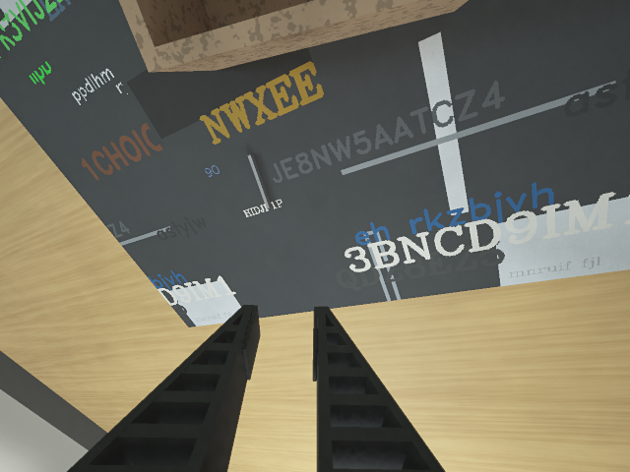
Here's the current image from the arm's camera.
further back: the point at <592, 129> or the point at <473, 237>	The point at <473, 237>
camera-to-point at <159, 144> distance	0.183m
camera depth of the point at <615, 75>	0.118m
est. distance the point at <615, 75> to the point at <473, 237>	0.093m
